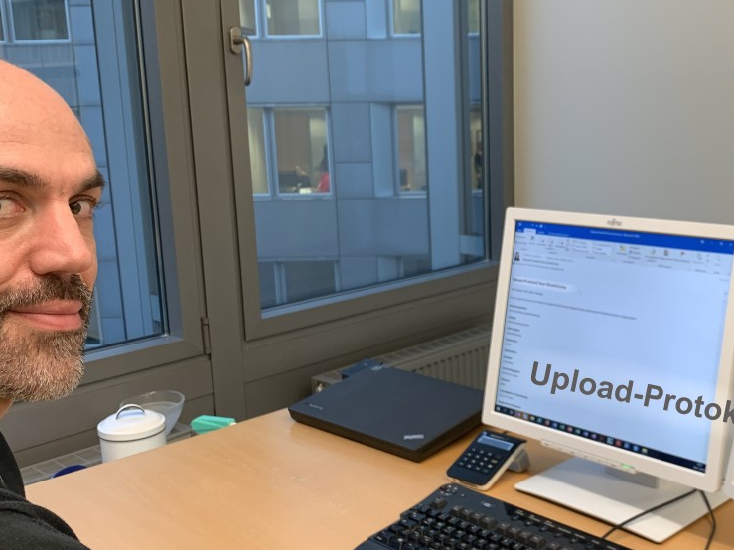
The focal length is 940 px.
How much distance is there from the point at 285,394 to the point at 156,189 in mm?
659

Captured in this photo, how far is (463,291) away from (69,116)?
80.8 inches

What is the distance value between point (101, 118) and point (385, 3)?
982 millimetres

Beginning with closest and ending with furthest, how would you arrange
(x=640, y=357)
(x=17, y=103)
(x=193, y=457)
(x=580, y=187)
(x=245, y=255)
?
(x=17, y=103), (x=640, y=357), (x=193, y=457), (x=245, y=255), (x=580, y=187)

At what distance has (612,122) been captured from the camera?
2.78m

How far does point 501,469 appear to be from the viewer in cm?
154

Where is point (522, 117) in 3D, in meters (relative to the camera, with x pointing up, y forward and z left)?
(0.52, 3.10, -0.52)

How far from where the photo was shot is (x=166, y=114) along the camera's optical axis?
88.8 inches

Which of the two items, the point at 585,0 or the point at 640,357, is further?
the point at 585,0

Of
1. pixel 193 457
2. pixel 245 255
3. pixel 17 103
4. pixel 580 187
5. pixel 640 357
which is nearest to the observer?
pixel 17 103

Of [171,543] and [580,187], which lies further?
[580,187]

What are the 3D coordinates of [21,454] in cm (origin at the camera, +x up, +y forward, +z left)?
(-39, 208, 75)

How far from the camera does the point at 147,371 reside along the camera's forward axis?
2290 millimetres

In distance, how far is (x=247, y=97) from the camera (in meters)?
2.48

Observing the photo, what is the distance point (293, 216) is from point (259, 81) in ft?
1.25

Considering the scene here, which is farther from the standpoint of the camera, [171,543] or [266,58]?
[266,58]

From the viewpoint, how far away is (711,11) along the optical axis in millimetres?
2479

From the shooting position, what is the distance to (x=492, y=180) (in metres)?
3.16

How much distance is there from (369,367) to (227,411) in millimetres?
502

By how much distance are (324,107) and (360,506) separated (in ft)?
4.86

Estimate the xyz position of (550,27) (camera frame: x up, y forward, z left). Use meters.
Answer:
(0.78, 2.95, -0.58)

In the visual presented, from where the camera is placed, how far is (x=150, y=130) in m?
2.30

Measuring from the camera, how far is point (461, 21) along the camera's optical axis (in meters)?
3.05
